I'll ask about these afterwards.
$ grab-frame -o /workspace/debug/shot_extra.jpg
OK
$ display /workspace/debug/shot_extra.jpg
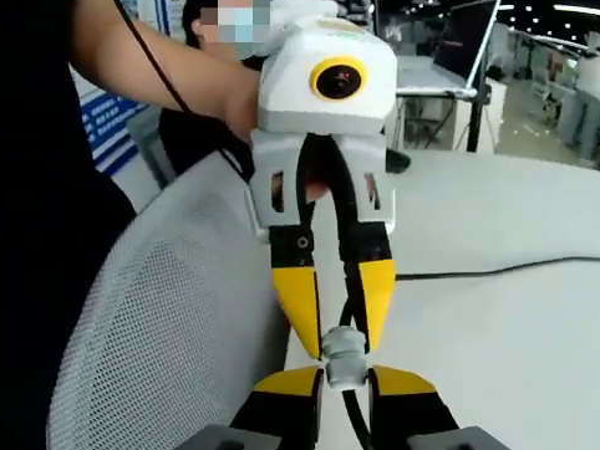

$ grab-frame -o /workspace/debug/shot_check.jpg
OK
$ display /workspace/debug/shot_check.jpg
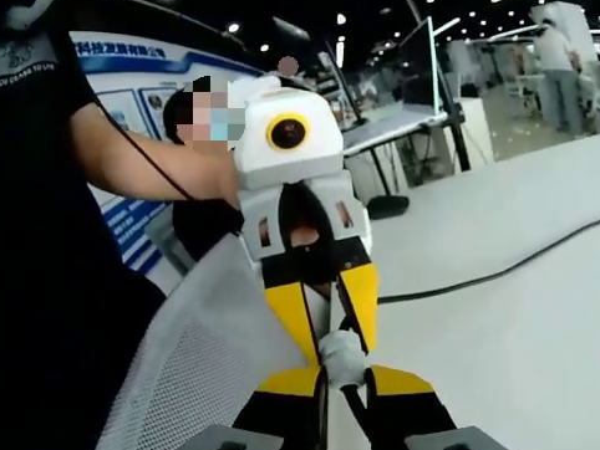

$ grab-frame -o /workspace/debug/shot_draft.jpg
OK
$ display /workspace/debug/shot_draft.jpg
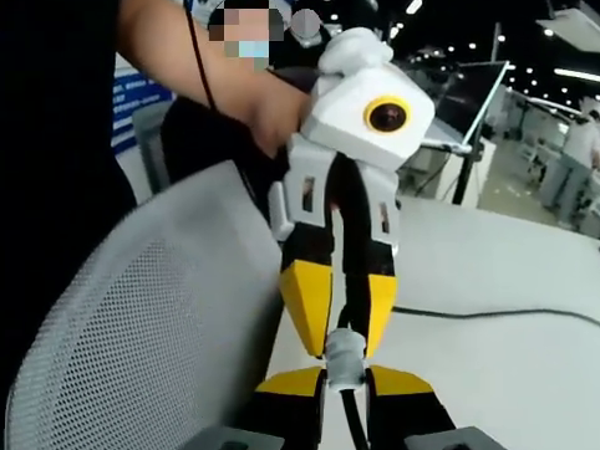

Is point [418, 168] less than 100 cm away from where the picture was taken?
No.

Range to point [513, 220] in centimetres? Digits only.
52.3

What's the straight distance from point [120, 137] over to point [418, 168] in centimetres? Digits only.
241.1

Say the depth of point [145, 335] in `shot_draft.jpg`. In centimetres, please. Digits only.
17.9

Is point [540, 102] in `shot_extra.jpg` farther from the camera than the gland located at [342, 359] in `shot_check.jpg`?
Yes.

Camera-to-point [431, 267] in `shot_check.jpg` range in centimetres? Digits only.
33.1

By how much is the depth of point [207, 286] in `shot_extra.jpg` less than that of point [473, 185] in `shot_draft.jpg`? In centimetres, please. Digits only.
135.2

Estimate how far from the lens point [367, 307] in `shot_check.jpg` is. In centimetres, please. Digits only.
14.2

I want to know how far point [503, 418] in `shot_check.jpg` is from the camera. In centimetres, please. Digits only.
12.1

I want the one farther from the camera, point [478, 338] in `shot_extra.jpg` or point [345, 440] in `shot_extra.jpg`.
point [478, 338] in `shot_extra.jpg`

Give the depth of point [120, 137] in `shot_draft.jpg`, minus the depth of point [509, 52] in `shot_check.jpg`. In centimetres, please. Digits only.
-146.3

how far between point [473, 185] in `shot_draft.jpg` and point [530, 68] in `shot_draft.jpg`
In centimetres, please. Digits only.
414.5

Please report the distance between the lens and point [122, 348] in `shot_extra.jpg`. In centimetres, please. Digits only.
16.4

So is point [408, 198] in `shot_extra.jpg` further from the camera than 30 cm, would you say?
Yes.

